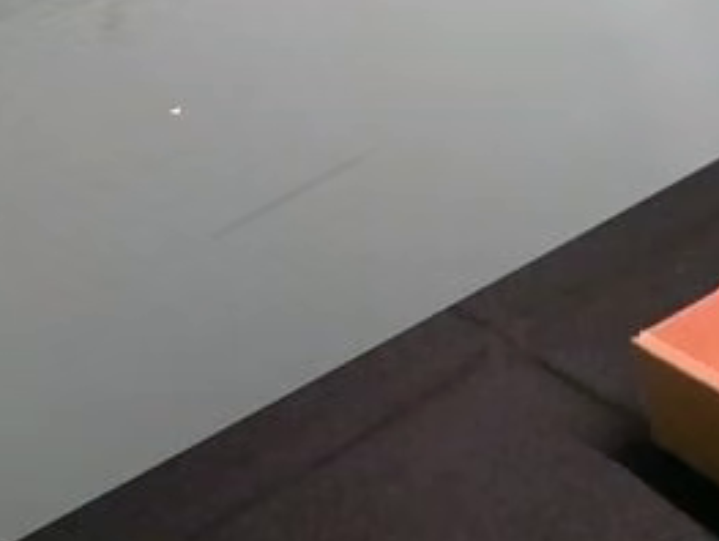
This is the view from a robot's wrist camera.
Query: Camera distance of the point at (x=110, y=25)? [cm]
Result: Its depth is about 64.8 cm.
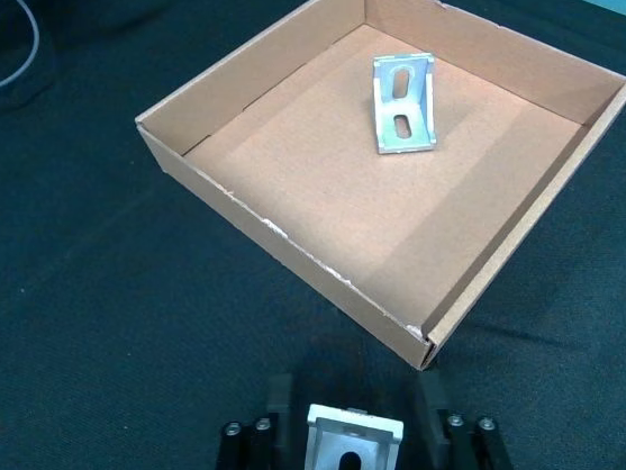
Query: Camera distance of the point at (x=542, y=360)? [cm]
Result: Its depth is about 20.5 cm.
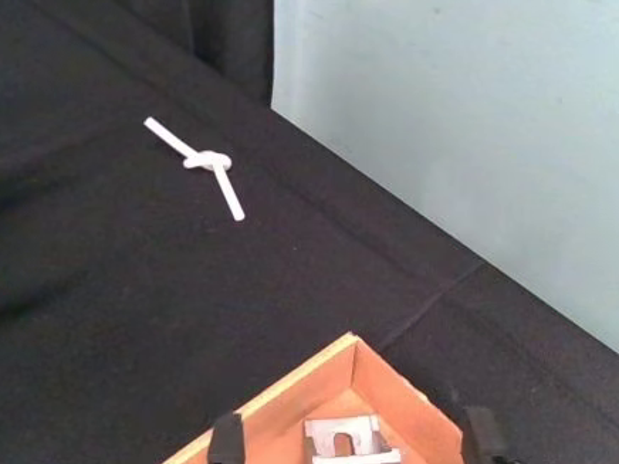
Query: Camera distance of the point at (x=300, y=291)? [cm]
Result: Its depth is about 33.1 cm.
